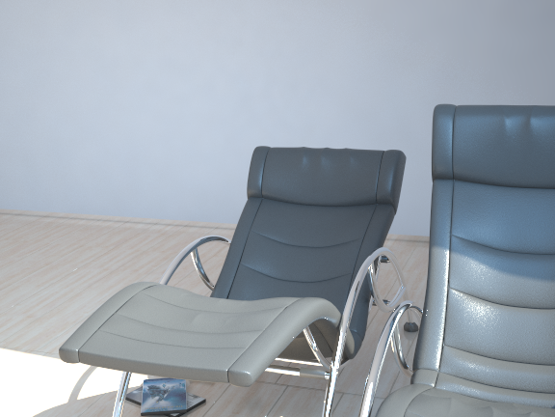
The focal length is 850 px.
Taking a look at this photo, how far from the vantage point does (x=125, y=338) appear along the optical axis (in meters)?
2.63

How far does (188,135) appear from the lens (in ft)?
20.5

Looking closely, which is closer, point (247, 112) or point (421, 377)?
point (421, 377)

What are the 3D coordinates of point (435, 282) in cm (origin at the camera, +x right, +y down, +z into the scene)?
(56, 26, 310)

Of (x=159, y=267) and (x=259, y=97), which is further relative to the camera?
(x=259, y=97)

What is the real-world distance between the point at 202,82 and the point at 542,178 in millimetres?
3399

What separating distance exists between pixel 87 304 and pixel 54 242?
53.9 inches

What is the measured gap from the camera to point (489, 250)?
3130 mm

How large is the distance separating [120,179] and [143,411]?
3.21m

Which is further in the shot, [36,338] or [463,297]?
[36,338]

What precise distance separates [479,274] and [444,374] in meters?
0.38

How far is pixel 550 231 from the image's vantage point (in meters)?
3.10

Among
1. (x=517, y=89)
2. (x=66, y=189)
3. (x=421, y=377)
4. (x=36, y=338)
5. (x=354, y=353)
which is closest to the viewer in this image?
(x=421, y=377)

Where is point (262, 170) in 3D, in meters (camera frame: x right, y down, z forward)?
(-0.07, -0.19, 4.15)

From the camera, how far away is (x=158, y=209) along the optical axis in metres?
6.48

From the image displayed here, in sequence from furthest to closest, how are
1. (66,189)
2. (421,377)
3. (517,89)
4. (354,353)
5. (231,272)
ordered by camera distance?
(66,189) → (517,89) → (231,272) → (354,353) → (421,377)

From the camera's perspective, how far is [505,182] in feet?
10.6

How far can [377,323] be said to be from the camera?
450 cm

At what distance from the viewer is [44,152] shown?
6.69 m

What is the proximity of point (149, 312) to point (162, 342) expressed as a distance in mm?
215

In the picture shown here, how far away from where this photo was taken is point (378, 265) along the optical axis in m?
3.85

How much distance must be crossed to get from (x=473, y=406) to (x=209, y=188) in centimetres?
391

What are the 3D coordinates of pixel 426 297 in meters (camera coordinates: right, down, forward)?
(0.53, 0.31, 3.09)
